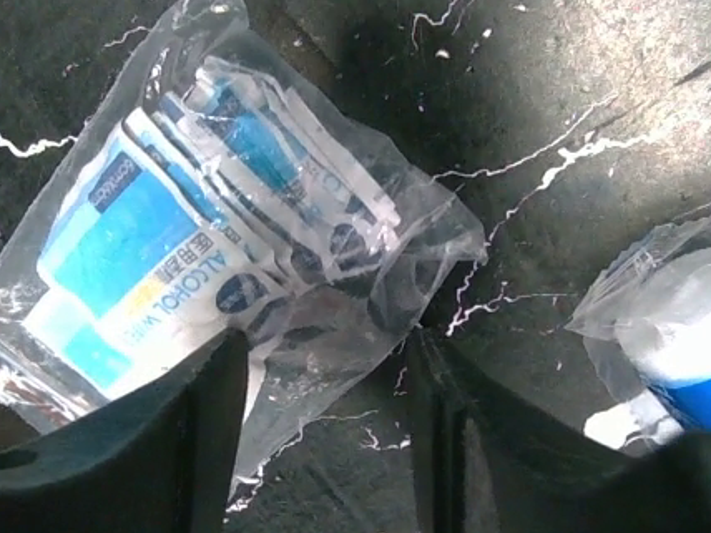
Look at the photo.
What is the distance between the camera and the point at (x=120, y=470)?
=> 2.7 in
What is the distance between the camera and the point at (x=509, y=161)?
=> 5.3 in
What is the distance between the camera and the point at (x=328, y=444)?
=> 6.7 in
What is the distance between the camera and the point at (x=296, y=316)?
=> 5.4 in
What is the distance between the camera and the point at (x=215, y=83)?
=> 4.8 in
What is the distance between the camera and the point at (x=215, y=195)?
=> 4.8 in
